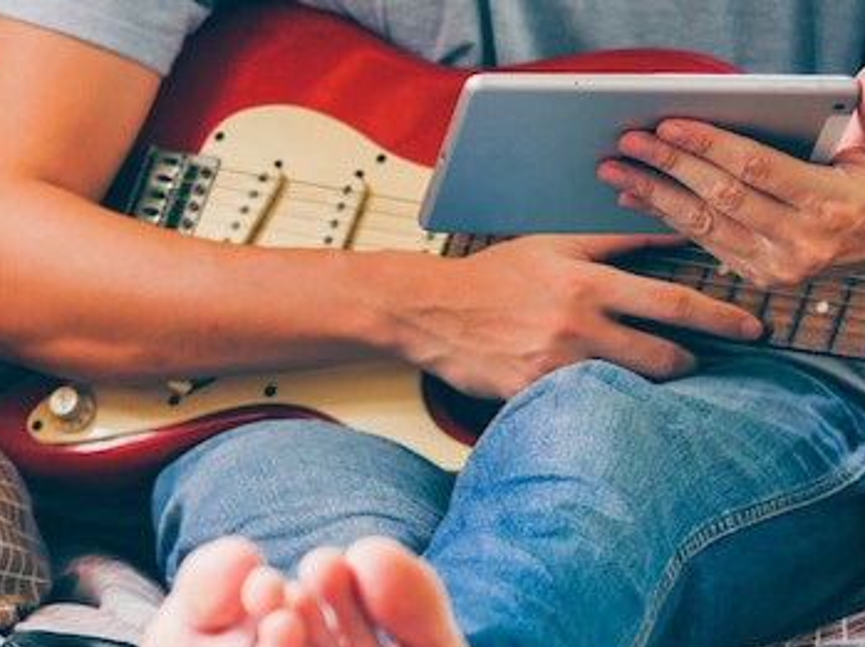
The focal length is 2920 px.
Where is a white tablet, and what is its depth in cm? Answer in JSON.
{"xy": [583, 122], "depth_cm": 142.5}
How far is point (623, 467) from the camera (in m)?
1.336
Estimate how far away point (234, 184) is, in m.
1.661
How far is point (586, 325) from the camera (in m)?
1.522
